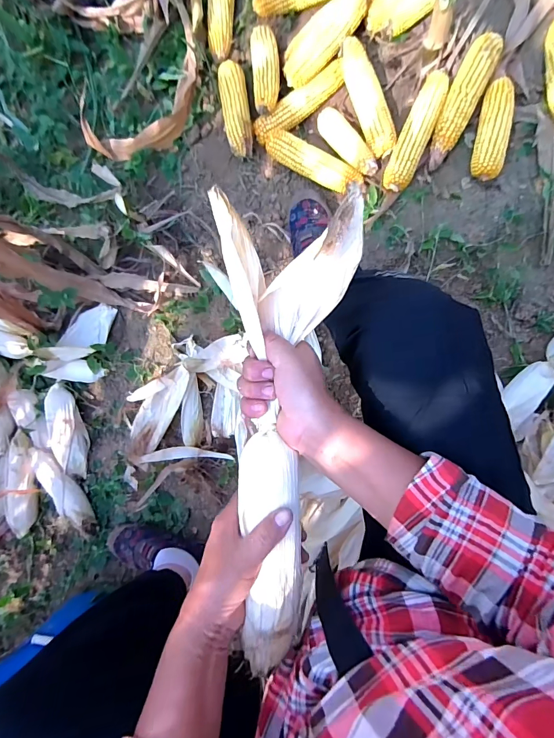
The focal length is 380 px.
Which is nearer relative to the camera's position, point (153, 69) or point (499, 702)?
point (499, 702)

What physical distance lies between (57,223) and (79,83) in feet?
1.061

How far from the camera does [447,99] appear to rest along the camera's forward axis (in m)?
0.671

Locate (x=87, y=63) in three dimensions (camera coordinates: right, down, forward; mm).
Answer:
(-417, -674, 834)

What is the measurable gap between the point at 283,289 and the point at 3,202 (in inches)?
34.22

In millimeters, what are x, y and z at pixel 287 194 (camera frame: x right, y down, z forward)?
(20, -350, 760)

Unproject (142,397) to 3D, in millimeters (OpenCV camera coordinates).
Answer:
(-292, 62, 823)

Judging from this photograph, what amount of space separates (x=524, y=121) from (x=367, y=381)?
26.28 inches

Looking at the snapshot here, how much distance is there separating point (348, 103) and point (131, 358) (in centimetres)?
68.0

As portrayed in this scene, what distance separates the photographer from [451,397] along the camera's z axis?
0.308 m

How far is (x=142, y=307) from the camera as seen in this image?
2.605 ft

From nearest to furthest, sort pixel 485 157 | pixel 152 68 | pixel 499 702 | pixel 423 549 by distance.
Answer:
1. pixel 499 702
2. pixel 423 549
3. pixel 485 157
4. pixel 152 68

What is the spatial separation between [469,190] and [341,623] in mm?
738

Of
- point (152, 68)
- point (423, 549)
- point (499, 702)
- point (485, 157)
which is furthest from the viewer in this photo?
point (152, 68)

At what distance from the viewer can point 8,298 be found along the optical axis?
73.4cm

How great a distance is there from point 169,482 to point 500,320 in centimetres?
73.7

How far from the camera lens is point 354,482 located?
0.324m

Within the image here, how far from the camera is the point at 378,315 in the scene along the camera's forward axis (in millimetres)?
347

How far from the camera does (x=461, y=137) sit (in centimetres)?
70.1

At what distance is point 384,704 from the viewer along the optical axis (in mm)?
207

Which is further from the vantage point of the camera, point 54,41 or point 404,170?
point 54,41

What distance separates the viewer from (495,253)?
699 mm

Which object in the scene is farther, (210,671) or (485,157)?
(485,157)
